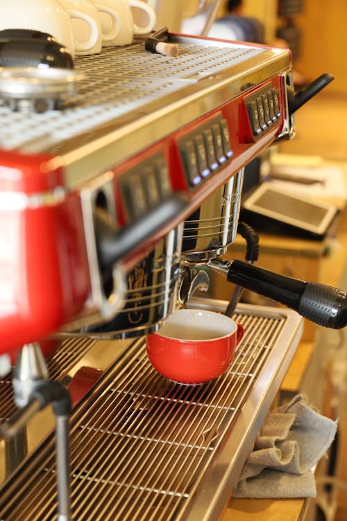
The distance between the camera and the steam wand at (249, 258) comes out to 4.9 ft.
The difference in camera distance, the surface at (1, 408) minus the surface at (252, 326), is -1.1 ft.
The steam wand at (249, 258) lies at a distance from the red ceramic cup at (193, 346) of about 0.6 ft.
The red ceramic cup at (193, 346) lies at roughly 4.5 ft from the camera.
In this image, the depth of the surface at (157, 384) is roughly 4.7 ft.
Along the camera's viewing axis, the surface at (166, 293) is 3.7 ft out.
